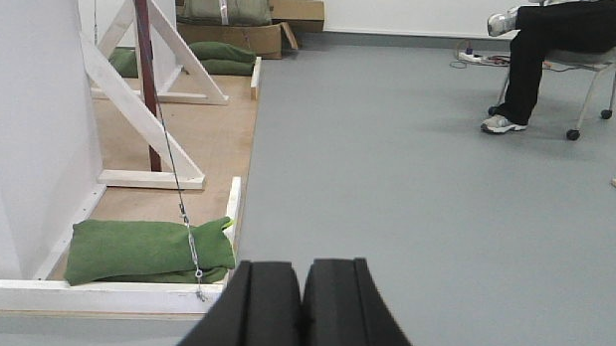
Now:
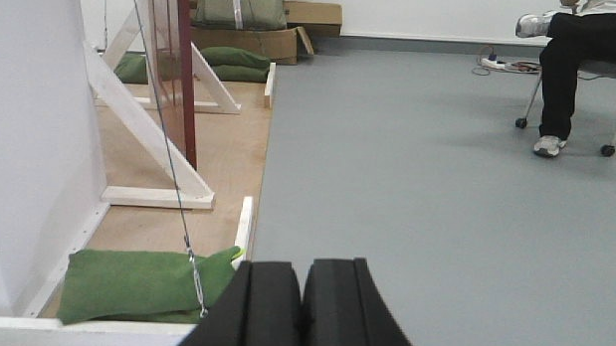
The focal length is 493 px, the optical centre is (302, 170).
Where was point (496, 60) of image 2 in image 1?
[472, 53]
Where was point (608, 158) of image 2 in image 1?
[573, 141]
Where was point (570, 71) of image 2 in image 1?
[536, 58]
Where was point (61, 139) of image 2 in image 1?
[62, 122]
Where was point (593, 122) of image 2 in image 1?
[561, 109]
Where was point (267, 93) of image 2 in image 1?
[253, 85]
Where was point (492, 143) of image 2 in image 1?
[465, 129]
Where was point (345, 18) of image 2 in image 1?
[328, 14]
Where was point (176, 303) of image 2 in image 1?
[173, 265]
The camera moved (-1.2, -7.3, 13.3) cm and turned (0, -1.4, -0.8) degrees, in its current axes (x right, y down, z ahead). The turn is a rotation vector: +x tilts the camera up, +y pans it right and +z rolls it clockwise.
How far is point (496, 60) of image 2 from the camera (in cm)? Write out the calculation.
Match in image 1: (472, 53)
Lens distortion: small
Without the rotation = (472, 53) rotated by (0, 1.4, 0.8) degrees = (487, 54)
Disparity in x = 487 − 496 = -9 px, too small to triangulate
Estimated depth ≈ 387.0 cm
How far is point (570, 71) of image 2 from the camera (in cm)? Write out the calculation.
Match in image 1: (536, 58)
Lens distortion: small
Without the rotation = (536, 58) rotated by (0, 1.4, 0.8) degrees = (553, 60)
Disparity in x = 553 − 570 = -17 px
Pixels from centre = 553 − 302 = 251 px
Depth = (focal length × move right − pixels from centre × move ahead) ÷ disparity = (493 × (-1.2) − 251 × 13.3) ÷ (-17) = (-591.6 − 3338.3) ÷ (-17) = -3929.9 ÷ (-17) = 231.2 cm
